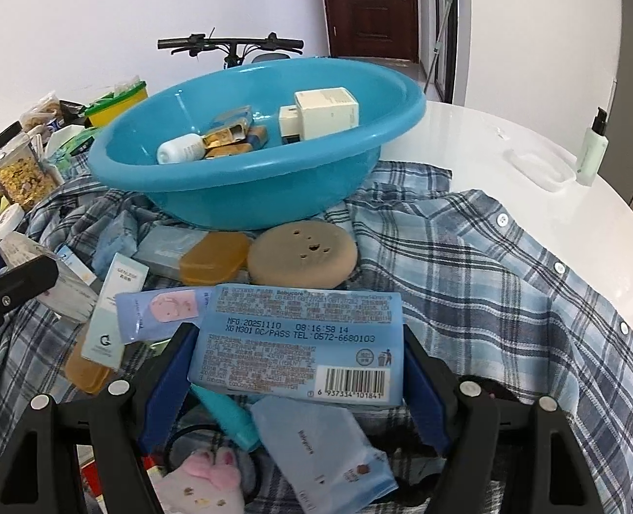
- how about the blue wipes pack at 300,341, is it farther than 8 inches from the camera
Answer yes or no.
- No
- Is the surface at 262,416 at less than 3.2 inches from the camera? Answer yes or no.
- No
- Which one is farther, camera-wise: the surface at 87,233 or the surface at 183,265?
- The surface at 87,233
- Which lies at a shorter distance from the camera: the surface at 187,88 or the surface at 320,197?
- The surface at 320,197
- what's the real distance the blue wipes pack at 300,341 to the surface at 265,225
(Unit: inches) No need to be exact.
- 6 inches
